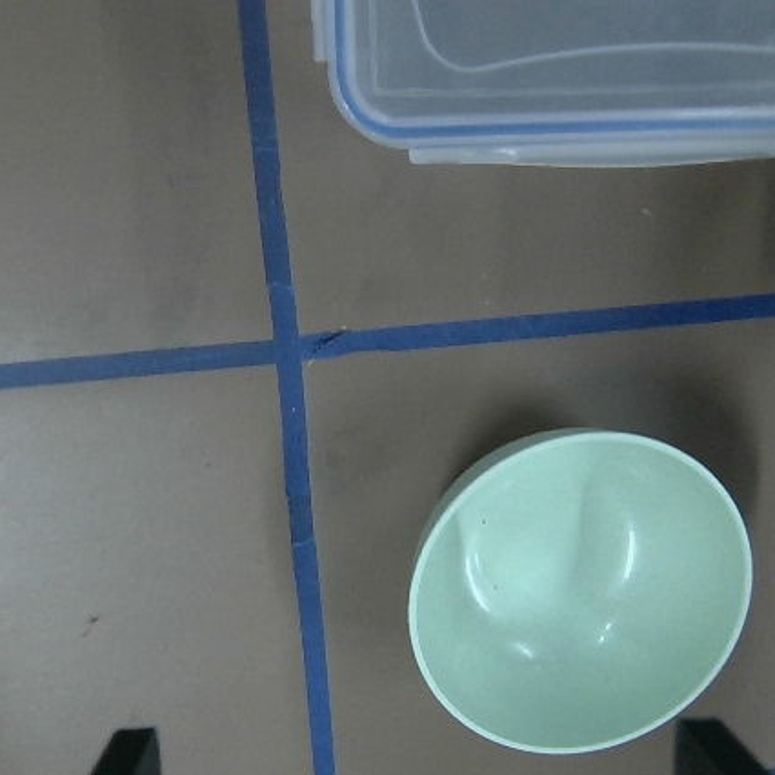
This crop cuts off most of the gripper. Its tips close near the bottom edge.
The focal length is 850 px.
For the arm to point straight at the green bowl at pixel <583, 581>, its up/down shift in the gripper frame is 0.029 m down.
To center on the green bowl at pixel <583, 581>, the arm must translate right.
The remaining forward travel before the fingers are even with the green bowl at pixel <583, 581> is 0.211 m.
